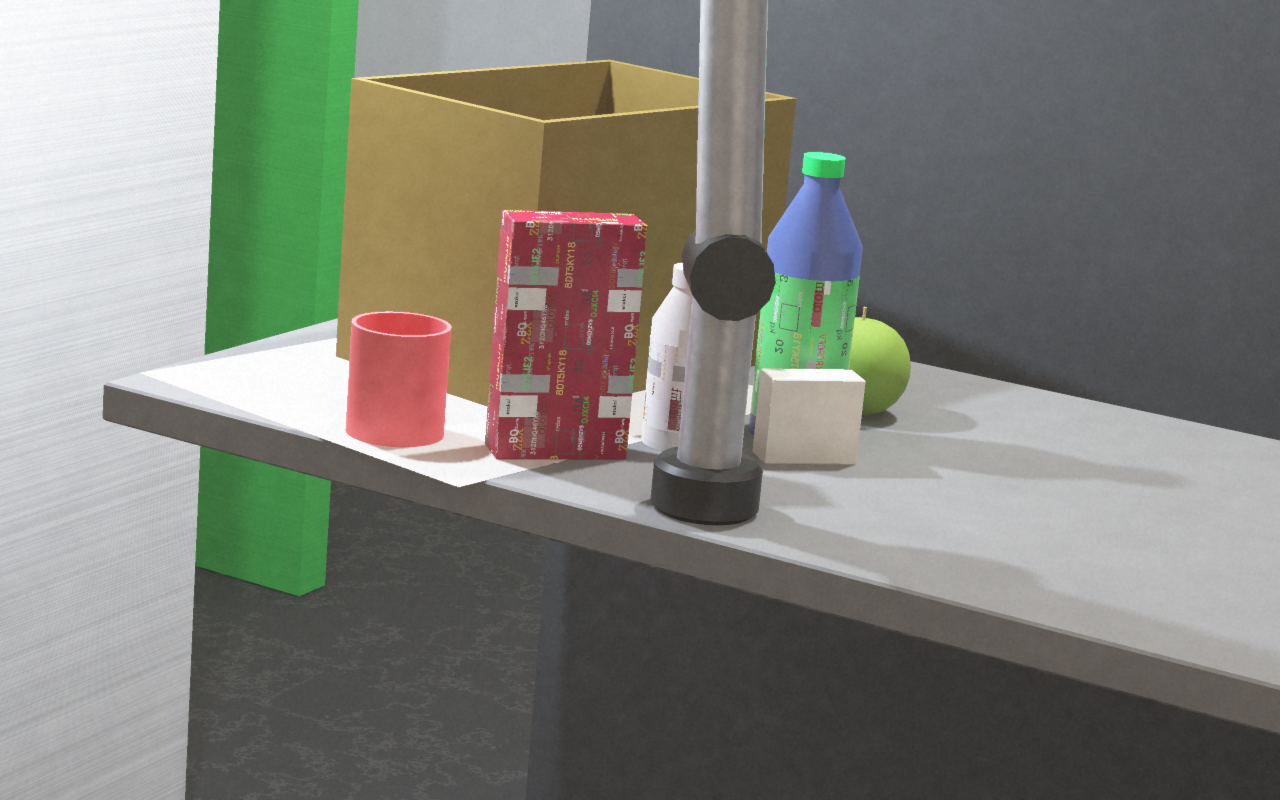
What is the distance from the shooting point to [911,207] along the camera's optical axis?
2.28m

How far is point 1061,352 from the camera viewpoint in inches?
87.93

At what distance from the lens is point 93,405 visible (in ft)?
7.88

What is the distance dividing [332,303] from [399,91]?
147.7 centimetres

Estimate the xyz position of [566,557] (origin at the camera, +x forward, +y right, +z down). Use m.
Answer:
(2.532, -0.073, 0.157)

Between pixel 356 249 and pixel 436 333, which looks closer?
pixel 436 333

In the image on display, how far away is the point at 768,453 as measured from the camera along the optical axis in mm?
1812

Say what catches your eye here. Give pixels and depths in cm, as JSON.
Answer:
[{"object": "mug", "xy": [397, 379], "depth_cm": 176.1}]

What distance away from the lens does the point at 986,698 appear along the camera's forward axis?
2.33 metres

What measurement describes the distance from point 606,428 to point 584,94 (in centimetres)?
44.9

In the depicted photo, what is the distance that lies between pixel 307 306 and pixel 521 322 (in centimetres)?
163.1

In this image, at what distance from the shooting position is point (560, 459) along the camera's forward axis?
1780 millimetres

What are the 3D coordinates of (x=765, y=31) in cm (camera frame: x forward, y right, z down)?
(160.5, 7.9, -23.3)

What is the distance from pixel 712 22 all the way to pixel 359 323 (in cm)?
36.5

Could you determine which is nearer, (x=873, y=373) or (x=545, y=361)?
(x=545, y=361)

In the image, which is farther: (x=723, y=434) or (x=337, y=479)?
(x=337, y=479)

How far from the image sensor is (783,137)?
80.26 inches

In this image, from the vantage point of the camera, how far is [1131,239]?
85.92 inches
